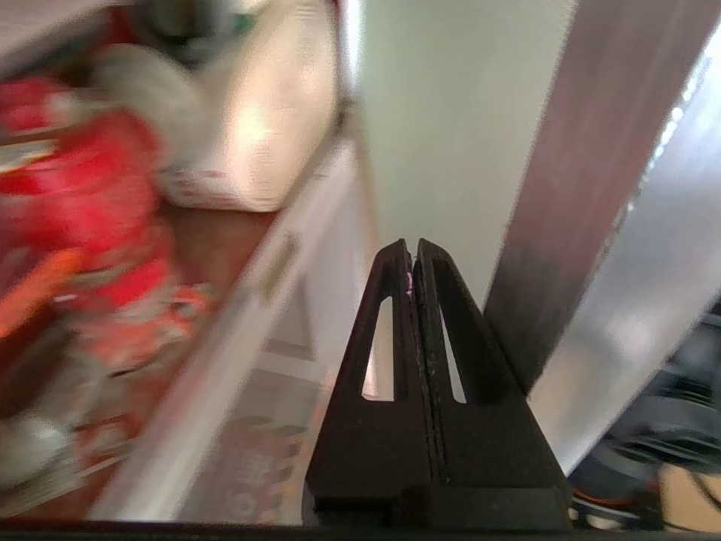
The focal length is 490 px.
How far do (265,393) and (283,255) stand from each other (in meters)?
0.157

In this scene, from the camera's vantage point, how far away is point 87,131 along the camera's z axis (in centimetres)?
31.3

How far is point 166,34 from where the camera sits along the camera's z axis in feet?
1.451

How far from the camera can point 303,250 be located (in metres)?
0.610

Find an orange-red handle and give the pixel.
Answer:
(14, 304)

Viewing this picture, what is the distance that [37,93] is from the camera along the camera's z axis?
0.971 ft

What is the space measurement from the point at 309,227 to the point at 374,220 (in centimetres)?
28.4

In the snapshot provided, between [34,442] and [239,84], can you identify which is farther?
[239,84]

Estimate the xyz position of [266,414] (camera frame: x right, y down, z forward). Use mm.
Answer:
(-109, 165, 562)

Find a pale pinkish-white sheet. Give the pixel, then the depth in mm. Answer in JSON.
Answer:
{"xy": [262, 135], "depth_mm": 508}

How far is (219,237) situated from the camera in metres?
0.523

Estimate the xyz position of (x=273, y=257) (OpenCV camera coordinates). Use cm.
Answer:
(-9.7, -1.4, 53.7)

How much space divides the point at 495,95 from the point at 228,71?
0.397m

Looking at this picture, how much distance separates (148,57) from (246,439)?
1.212ft

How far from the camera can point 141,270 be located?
1.233 ft

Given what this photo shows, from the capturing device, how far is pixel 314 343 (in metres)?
0.716

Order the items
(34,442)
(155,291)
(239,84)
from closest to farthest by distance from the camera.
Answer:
(34,442) → (155,291) → (239,84)

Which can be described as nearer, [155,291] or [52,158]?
[52,158]

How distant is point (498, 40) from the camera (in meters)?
0.650
